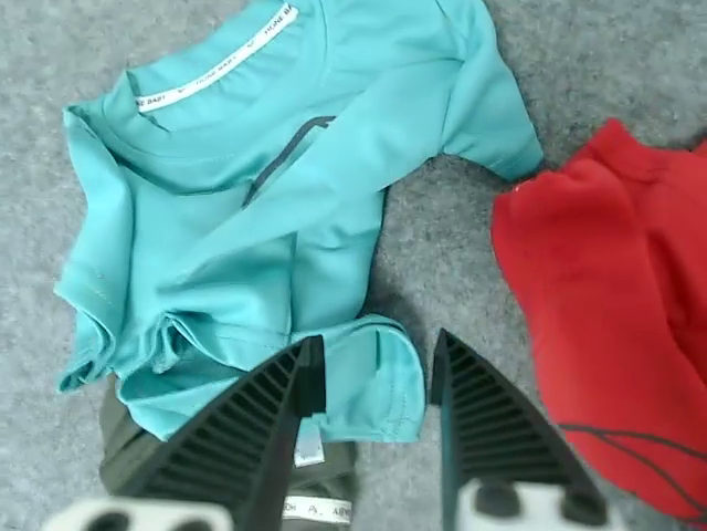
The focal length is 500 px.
is the spot at 173,183 behind the spot at 658,316 depth-wise
Reply YES or NO. YES
what is distance between the spot at 658,316 and the spot at 384,460
Give it in millimeters. 149 mm
What's the camera's distance to the spot at 384,460? Give it in millimeters. 266 mm
Would you say the spot at 487,245 is behind the spot at 597,248, depth-wise, from the camera's view? Reply YES or NO. YES
I'd like the distance from the camera to the spot at 588,218. Give it in millimeters. 216 mm
How much distance separates the camera from the spot at 214,294? Give it in millimeters. 225 mm
distance from the spot at 588,218 to the spot at 487,245? Give it in millimeters. 55 mm
